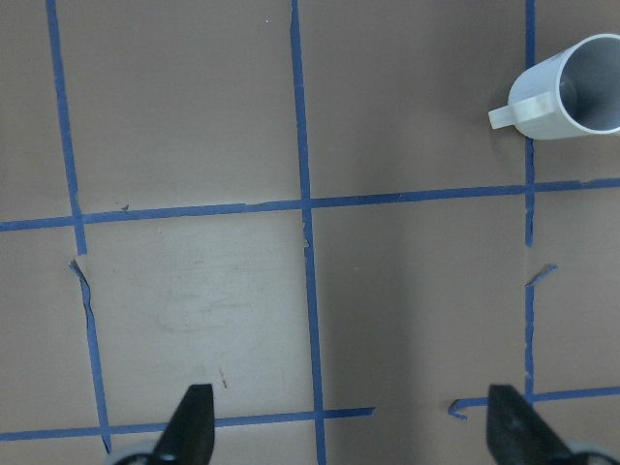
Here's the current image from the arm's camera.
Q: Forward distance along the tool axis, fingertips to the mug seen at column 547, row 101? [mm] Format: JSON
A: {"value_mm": 234}
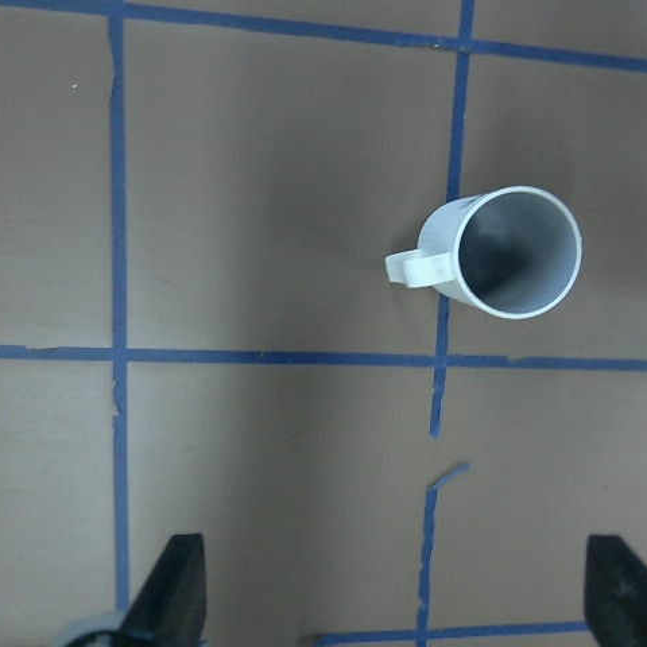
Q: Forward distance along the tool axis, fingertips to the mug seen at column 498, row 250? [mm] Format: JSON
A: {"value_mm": 327}
